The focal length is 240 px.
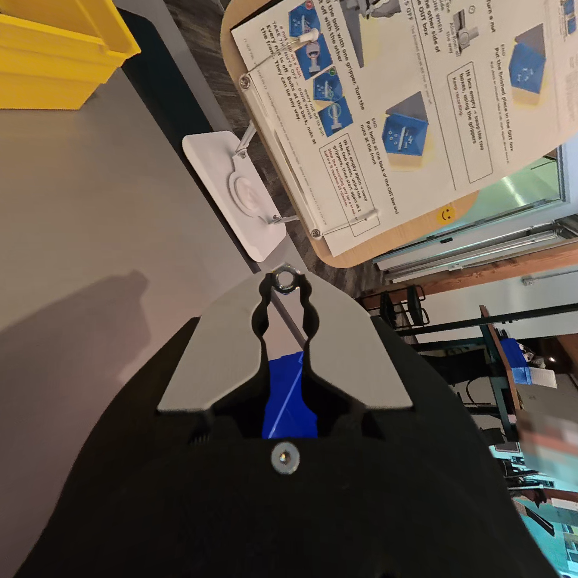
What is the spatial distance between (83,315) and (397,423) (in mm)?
265

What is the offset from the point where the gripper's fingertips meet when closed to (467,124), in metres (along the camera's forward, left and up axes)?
(0.147, -0.218, 0.193)

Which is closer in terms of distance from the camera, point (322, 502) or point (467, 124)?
point (322, 502)

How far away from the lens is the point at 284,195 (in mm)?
2159

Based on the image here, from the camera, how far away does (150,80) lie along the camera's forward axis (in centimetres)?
34.2

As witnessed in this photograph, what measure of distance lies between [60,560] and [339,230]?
1.152ft

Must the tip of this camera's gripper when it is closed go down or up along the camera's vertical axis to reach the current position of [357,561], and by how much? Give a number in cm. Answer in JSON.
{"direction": "down", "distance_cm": 4.9}

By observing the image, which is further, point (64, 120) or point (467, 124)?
point (467, 124)

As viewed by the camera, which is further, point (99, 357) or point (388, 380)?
point (99, 357)

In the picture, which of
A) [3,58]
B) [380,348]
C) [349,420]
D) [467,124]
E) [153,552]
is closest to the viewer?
[153,552]

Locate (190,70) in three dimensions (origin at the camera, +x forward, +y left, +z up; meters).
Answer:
(0.417, 0.170, 0.376)

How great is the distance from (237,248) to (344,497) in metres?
0.393

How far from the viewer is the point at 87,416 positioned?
20.5cm

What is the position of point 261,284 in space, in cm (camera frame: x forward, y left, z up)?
(11.7, 1.3, 0.2)

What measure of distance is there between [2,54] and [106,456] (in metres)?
0.263

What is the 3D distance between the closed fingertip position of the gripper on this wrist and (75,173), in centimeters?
25.4

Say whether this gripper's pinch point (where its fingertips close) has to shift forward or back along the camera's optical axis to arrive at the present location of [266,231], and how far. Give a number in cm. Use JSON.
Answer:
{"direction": "forward", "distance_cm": 33.6}

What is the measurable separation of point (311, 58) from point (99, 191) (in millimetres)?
276

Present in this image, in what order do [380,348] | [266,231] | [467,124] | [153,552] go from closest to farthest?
[153,552], [380,348], [467,124], [266,231]

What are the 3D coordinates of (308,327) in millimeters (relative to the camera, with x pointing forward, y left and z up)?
(105, -9, -17)

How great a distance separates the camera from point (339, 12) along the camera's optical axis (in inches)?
10.20

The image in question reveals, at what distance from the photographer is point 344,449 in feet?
0.170

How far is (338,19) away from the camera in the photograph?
26.1 centimetres

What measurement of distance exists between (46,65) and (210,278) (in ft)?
0.774

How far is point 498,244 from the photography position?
387.2 centimetres

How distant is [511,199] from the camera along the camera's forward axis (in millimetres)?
3375

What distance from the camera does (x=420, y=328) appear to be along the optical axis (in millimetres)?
1811
